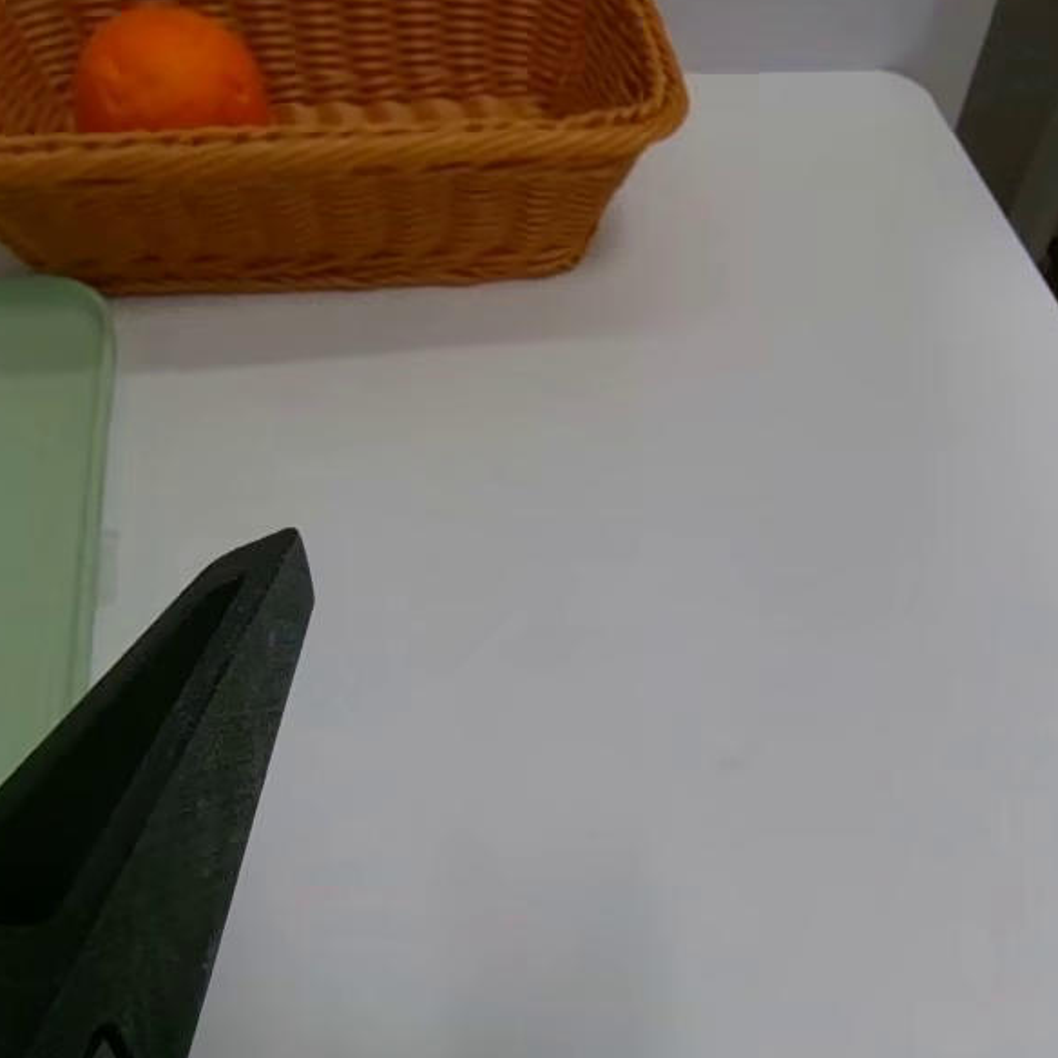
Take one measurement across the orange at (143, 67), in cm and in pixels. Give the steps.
Physical size ≈ 6.4 cm
Opposite edges: (76, 70), (255, 64)
Apparent size = √((255 - 76)² + (70 - 64)²) = 179 px
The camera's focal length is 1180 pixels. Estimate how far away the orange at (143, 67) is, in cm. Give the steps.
Depth = focal length · physical size / apparent size = 1180 · 6.4 / 179 = 42.2 cm
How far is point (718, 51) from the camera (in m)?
0.614
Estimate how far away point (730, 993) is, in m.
0.323
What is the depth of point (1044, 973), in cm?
33.4
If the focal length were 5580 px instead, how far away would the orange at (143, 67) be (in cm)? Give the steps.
Depth = focal length · physical size / apparent size = 5580 · 6.4 / 179 = 199.5 cm
